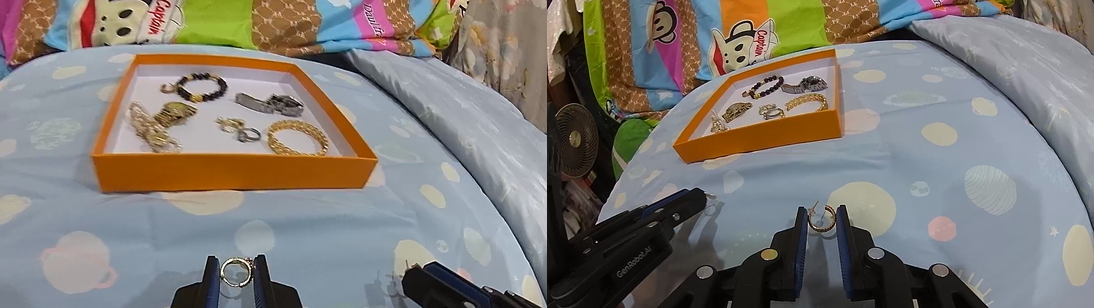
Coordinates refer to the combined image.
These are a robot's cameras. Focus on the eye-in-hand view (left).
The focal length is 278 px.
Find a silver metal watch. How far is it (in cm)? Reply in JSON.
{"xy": [271, 105], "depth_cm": 27.7}
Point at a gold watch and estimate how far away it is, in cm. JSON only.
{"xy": [175, 112], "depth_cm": 23.4}
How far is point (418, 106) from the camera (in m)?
0.36
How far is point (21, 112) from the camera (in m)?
0.23
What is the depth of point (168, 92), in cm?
28.3
